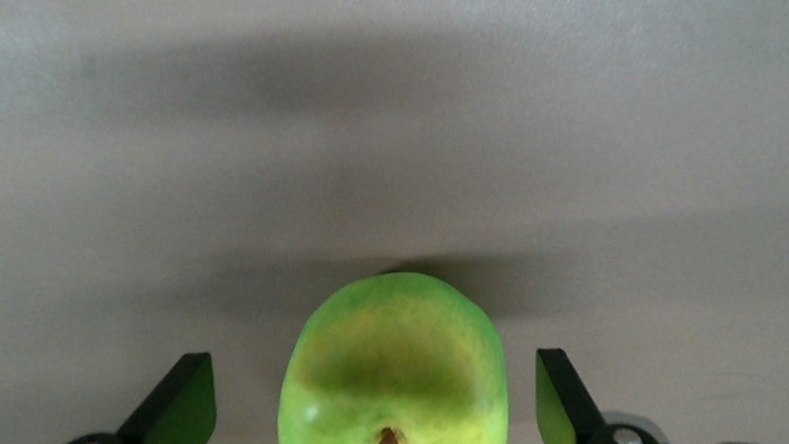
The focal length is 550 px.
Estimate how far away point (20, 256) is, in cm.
22.2
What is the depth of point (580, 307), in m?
0.216
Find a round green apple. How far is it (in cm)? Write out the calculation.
Position in the image: (394, 403)
Endpoints: (282, 385), (506, 385)
Size in pixels = 506 - 282 = 224 px
Actual size: about 7.1 cm
Depth = focal length * actual size / size in pixels = 550 * 7.1 / 224 = 17.4 cm
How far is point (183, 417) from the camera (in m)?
0.129
